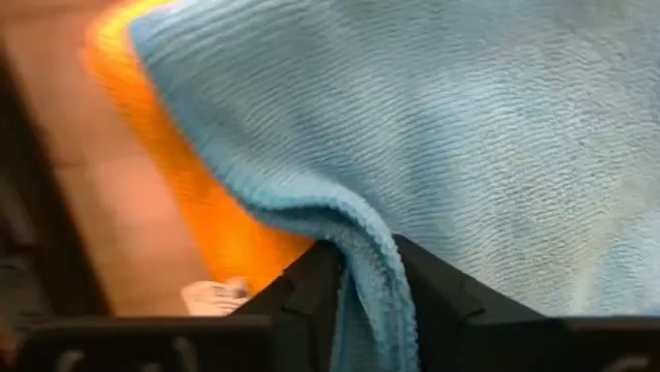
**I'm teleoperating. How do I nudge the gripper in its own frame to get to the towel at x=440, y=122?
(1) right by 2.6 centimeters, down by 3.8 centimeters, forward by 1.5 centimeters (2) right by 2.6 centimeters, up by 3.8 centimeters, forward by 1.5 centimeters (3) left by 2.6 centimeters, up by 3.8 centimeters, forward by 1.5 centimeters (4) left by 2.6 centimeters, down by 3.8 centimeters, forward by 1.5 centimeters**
2

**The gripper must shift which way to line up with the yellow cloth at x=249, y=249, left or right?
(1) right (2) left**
2

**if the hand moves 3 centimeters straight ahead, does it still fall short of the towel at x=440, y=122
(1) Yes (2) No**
2

